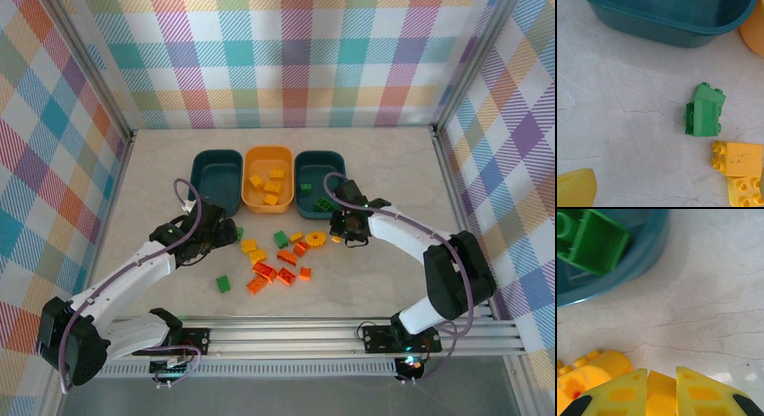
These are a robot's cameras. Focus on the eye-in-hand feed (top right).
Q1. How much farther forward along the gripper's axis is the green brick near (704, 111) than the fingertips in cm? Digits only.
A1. 8.3

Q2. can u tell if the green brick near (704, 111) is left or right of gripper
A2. right

